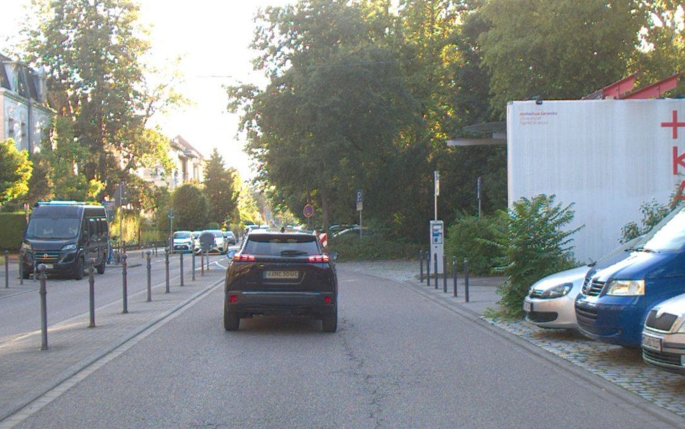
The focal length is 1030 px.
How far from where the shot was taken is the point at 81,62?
7751 cm

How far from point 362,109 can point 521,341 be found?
3570 centimetres

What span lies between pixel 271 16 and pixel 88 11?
109 feet

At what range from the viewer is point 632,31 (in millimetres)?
32813

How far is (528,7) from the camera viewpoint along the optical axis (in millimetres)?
34539

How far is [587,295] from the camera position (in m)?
12.5

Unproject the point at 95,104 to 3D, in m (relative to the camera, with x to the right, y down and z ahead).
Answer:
(-18.87, -7.98, 78.52)

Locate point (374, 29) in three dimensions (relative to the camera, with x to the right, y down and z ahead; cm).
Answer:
(179, -1005, 5897)

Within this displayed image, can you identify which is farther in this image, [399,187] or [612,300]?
[399,187]

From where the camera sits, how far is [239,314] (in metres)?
15.4

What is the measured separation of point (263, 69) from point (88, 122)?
30.4m

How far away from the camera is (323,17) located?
5073 centimetres

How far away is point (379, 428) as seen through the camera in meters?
8.13

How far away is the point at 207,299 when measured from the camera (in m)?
22.4

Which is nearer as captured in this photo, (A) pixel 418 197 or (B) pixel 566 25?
(B) pixel 566 25

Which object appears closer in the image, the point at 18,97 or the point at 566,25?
the point at 566,25

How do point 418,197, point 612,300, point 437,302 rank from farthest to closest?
1. point 418,197
2. point 437,302
3. point 612,300

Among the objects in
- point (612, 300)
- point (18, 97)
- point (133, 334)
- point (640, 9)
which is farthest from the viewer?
point (18, 97)

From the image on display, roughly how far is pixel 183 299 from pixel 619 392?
527 inches

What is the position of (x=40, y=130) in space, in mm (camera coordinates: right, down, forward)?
(-22404, -5922, 76306)

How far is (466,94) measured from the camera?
152 feet

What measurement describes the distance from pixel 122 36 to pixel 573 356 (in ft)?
235

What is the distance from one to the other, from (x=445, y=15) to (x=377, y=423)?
5172 centimetres
